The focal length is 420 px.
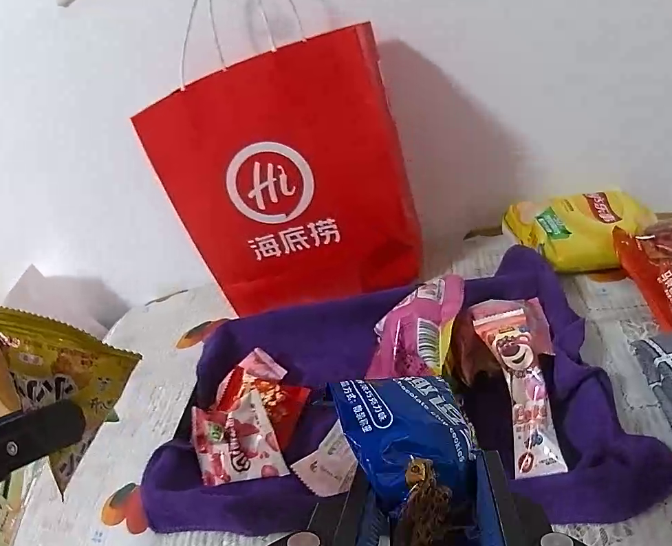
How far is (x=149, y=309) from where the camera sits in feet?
2.032

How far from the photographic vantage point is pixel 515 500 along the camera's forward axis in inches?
3.16

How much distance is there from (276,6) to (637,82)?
406 mm

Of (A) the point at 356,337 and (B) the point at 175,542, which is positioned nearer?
(B) the point at 175,542

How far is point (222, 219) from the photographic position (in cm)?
41.8

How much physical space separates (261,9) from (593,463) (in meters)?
0.505

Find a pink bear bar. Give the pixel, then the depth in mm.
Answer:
(522, 396), 235 mm

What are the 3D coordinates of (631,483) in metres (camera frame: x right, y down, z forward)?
(0.162, 0.114, 0.171)

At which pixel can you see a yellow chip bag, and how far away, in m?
(580, 223), 0.371 m

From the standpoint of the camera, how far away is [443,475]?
0.093m

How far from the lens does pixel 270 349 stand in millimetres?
413

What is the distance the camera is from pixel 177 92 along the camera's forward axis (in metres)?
0.346

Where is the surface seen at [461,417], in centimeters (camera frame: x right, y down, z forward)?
(3.4, 4.0, 10.9)

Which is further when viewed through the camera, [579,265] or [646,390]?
[579,265]

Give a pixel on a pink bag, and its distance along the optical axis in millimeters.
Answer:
(415, 326), 278 millimeters

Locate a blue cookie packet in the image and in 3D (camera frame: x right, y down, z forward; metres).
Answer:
(415, 444), at (0.019, 0.042, 0.096)

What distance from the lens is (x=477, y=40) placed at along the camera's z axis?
0.387 m

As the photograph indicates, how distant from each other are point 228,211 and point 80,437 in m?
0.292

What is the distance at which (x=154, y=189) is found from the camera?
21.26 inches

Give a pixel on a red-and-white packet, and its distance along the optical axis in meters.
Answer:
(233, 434), 0.295 meters

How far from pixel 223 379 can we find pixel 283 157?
20.3cm

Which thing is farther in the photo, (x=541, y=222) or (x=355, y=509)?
(x=541, y=222)
